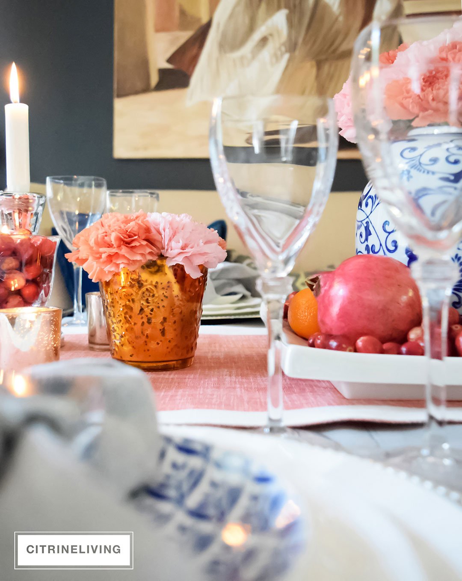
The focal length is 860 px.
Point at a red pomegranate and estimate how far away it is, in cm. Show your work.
Position in the image: (369, 300)
Opposite edges: (314, 294), (421, 303)
Size in the image = sqrt((421 - 314)^2 + (303 - 294)^2) = 107 px
Actual size: about 7.9 cm
Depth = focal length * actual size / size in the image = 860 * 7.9 / 107 = 63.5 cm
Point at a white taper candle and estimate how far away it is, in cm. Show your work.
Position in the image: (16, 139)
Opposite edges: (14, 64), (19, 191)
Size in the image = sqrt((19 - 14)^2 + (191 - 64)^2) = 127 px
Actual size: about 13.3 cm
Depth = focal length * actual size / size in the image = 860 * 13.3 / 127 = 90.1 cm
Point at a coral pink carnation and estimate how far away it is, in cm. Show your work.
Position in the image: (116, 244)
Opposite edges: (68, 258), (158, 233)
Size in the image = sqrt((158 - 68)^2 + (258 - 233)^2) = 93 px
Actual size: about 7.5 cm
Depth = focal length * actual size / size in the image = 860 * 7.5 / 93 = 69.4 cm
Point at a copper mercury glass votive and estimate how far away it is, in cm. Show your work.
Position in the image: (153, 315)
Opposite edges: (151, 370), (157, 259)
Size in the image = sqrt((157 - 151)^2 + (370 - 259)^2) = 111 px
Actual size: about 8.9 cm
Depth = focal length * actual size / size in the image = 860 * 8.9 / 111 = 69.0 cm
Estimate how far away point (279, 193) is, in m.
0.503
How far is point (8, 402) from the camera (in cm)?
35.8
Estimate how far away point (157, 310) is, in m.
0.692
